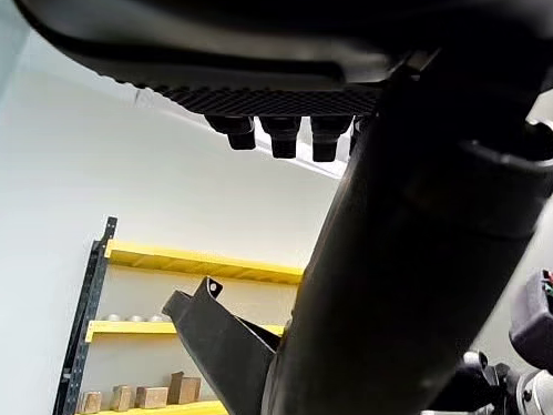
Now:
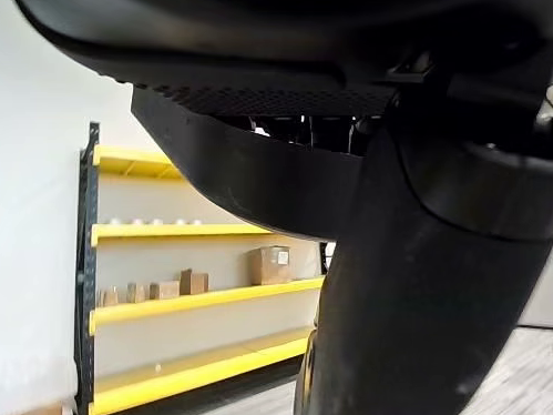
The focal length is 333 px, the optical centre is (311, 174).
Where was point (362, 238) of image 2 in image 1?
on the gripper
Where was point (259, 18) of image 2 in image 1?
on the gripper
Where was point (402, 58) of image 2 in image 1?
on the gripper
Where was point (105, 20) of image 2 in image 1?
on the gripper
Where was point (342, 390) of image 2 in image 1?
moved
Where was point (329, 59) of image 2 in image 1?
on the gripper
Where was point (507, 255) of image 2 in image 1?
on the gripper
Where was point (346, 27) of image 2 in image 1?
on the gripper
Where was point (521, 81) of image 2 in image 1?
on the gripper
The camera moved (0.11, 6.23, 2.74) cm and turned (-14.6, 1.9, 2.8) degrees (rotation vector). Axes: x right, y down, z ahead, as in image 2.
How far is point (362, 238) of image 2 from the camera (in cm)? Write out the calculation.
Match in image 1: it moves with the camera, so can't triangulate
Estimated depth ≈ 7.7 cm
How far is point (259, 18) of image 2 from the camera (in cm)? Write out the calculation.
Match in image 1: it moves with the camera, so can't triangulate
Estimated depth ≈ 5.5 cm
